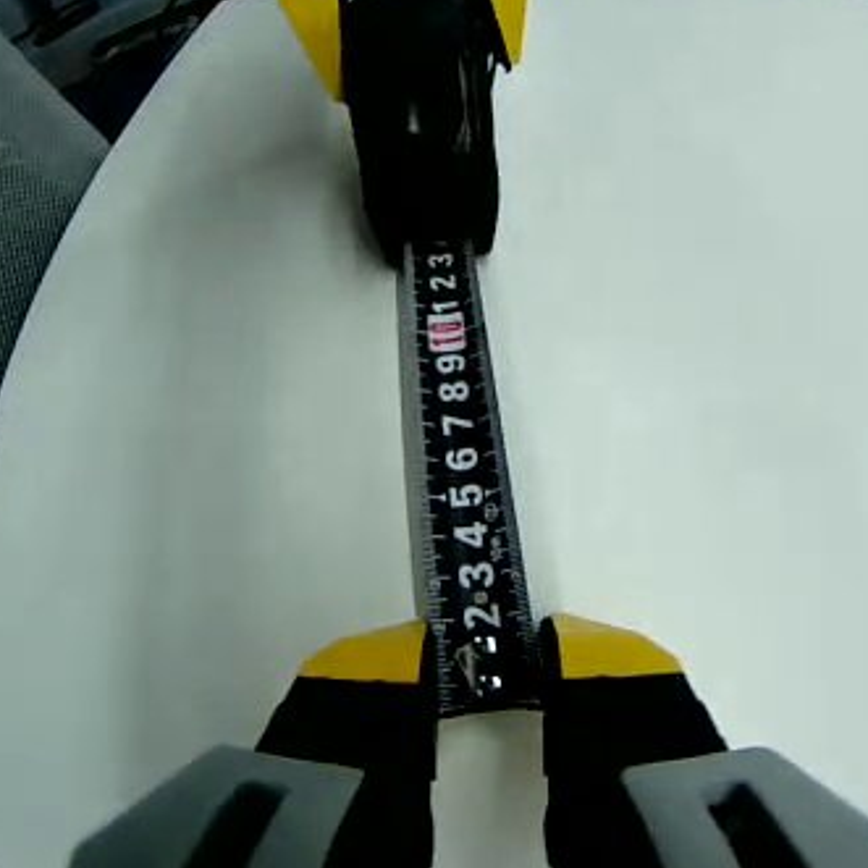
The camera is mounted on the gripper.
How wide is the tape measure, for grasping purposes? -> 2.3 centimetres
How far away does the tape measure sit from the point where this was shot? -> 12.0 centimetres
